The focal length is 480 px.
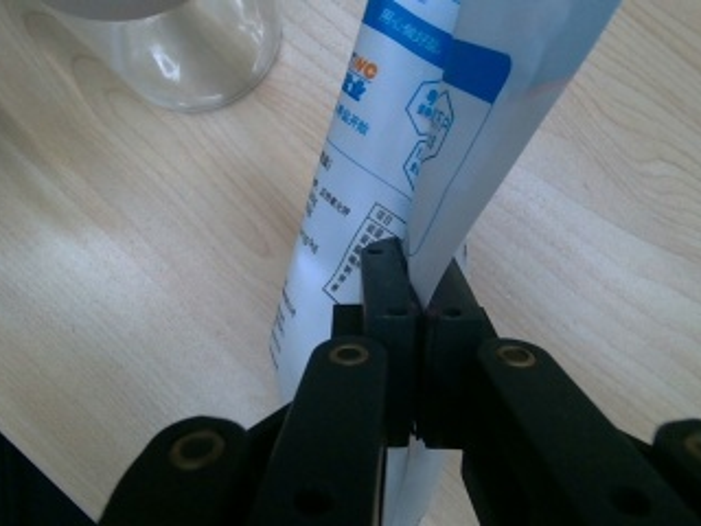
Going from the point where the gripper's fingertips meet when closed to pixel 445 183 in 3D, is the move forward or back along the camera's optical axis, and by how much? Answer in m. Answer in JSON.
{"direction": "back", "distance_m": 0.022}

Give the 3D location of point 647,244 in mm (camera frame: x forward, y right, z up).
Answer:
(217, 138, 9)

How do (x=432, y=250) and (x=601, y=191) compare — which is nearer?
(x=432, y=250)

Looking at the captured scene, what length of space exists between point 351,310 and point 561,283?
0.15m

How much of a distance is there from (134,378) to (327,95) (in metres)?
0.15

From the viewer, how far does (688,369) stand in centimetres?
21.4

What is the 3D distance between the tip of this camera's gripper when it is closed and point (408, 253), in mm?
11

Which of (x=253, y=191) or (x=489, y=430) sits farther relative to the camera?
(x=253, y=191)

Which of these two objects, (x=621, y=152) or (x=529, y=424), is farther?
(x=621, y=152)

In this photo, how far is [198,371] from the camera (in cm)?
21.0

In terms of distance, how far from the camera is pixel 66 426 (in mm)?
209

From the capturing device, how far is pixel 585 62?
0.725 feet

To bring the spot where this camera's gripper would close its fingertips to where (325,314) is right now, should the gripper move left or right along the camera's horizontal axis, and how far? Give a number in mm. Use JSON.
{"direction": "left", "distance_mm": 20}

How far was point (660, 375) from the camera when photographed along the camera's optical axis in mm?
213

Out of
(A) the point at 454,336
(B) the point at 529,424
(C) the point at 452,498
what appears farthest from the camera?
(C) the point at 452,498

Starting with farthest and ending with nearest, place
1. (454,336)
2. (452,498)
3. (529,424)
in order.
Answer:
(452,498) → (454,336) → (529,424)

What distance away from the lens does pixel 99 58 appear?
21.7 centimetres

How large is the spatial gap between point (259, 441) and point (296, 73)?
0.622ft

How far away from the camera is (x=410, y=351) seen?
8.1cm

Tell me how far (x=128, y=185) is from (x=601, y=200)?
8.48 inches

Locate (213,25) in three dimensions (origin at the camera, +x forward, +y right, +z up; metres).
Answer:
(0.218, -0.062, 0.109)

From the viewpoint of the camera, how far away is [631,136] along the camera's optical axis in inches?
8.63

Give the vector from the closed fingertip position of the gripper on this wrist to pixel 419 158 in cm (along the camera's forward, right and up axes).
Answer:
(0.8, 0.6, 3.3)

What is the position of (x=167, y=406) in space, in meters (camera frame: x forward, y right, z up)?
(0.209, -0.080, -0.063)

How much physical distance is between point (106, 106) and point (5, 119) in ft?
0.15

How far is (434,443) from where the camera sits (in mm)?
84

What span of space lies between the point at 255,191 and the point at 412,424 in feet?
0.50
